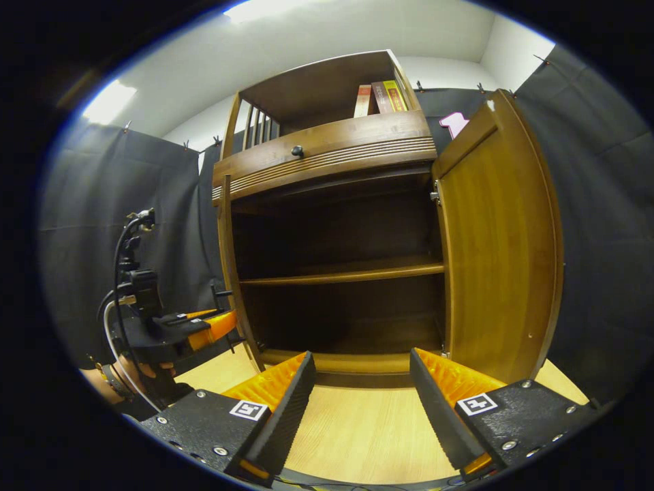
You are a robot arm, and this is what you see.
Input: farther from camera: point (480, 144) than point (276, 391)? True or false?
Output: true
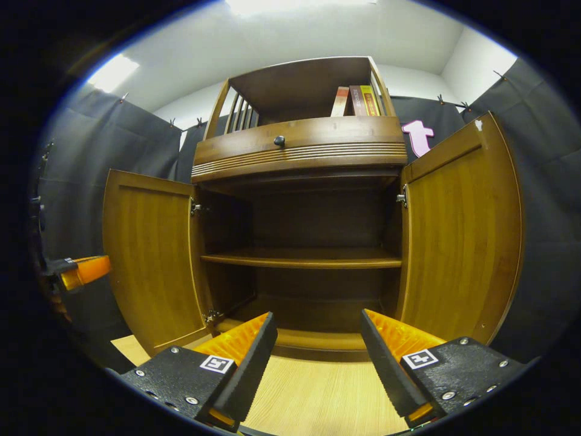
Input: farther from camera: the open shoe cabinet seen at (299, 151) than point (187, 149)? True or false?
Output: false
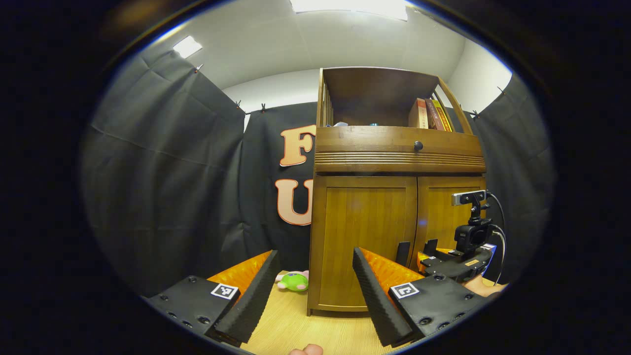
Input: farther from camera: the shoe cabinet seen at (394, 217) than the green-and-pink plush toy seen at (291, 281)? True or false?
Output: false
